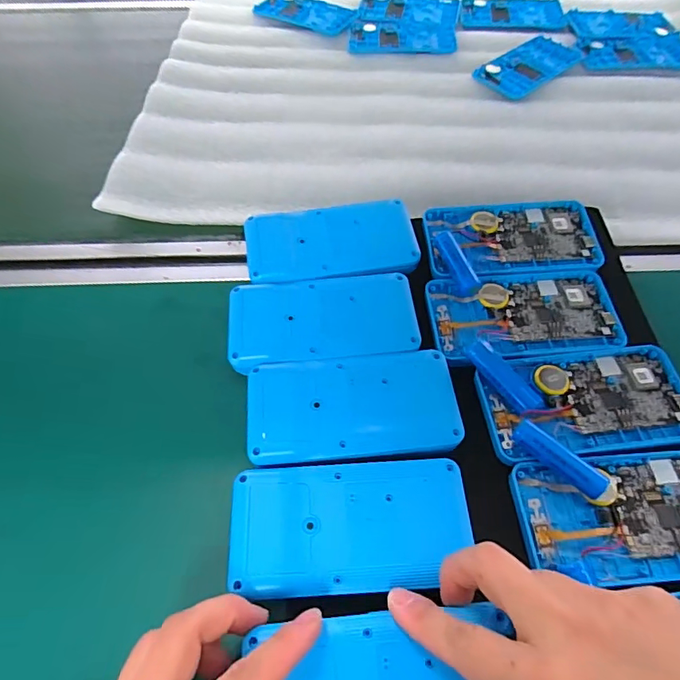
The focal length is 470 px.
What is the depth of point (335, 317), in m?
0.298
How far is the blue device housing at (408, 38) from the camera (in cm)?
51.6
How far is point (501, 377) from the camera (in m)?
0.271
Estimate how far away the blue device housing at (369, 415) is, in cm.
27.1
